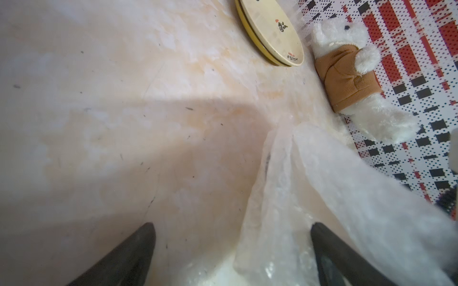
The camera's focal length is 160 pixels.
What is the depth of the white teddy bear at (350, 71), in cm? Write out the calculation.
Real span ≈ 29.9 cm
Edges: (323, 20), (390, 143)
Span in pixels = √((390 - 323)² + (143 - 20)²) = 140 px
Depth = focal length · real span / span in pixels = 160 · 29.9 / 140 = 34.2 cm
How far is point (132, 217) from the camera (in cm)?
8.9
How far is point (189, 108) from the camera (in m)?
0.133
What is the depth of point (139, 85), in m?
0.113
